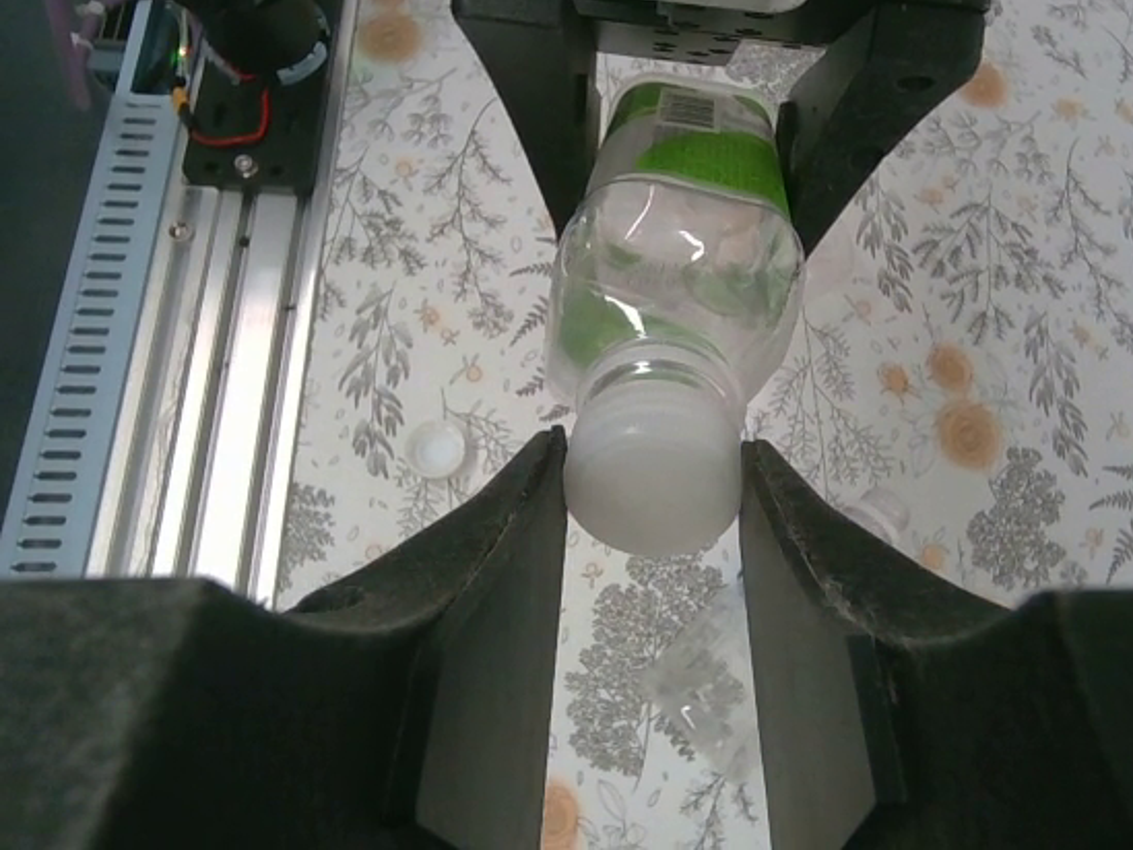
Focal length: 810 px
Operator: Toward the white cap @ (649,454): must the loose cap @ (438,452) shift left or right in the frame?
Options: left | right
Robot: right
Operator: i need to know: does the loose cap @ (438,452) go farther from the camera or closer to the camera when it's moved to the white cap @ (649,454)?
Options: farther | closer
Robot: closer
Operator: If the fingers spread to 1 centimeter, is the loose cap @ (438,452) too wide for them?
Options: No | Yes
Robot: Yes
